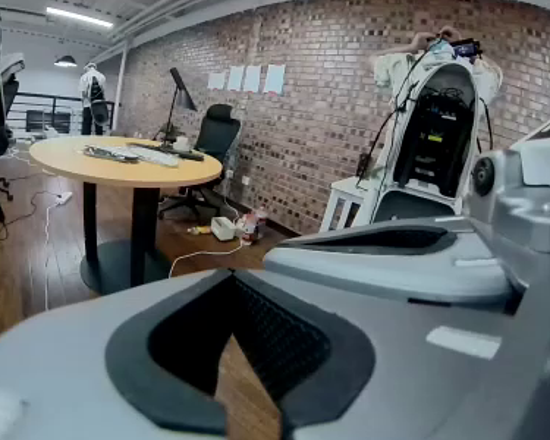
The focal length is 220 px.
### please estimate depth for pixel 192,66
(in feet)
8.2

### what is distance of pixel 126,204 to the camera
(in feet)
6.3

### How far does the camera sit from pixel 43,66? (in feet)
7.6

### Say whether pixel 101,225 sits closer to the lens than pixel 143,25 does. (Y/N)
Y.

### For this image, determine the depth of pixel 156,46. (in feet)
9.5

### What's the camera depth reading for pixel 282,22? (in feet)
5.7

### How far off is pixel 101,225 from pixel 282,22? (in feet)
8.7

